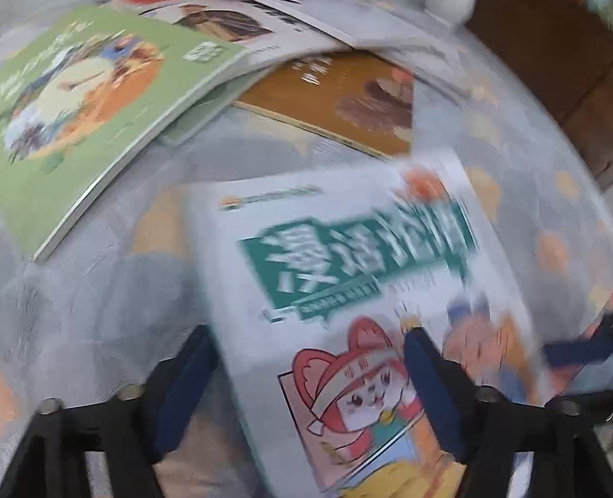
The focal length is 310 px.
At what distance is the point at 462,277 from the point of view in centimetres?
15.8

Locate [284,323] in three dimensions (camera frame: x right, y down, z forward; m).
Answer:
(-0.009, 0.030, 0.124)

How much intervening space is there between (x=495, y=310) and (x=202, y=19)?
0.30m

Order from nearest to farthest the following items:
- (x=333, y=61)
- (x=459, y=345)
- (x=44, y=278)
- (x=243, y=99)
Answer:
(x=44, y=278) → (x=459, y=345) → (x=243, y=99) → (x=333, y=61)

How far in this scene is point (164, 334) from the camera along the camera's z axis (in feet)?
0.37

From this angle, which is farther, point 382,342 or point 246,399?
point 382,342

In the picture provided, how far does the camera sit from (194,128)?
155 millimetres

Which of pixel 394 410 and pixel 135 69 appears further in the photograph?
pixel 135 69

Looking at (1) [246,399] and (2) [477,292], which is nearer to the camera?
(1) [246,399]

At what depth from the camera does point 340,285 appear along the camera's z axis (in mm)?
137

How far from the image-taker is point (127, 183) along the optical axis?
0.449ft

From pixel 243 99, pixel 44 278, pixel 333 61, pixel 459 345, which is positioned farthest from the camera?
pixel 333 61

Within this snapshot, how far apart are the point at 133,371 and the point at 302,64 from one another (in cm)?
23.0

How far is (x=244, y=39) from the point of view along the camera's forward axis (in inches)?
7.20

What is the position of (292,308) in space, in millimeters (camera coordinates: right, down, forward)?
(-6, 24, 127)

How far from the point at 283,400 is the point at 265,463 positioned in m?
0.03

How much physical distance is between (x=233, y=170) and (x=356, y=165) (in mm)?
72

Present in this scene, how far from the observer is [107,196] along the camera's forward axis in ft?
0.43

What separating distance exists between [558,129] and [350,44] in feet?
1.47

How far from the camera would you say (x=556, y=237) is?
211mm

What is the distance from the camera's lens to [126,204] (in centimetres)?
13.2

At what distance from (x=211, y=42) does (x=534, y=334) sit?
28.0 centimetres

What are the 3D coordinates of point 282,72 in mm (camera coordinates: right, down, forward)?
(-17, -129, 200)
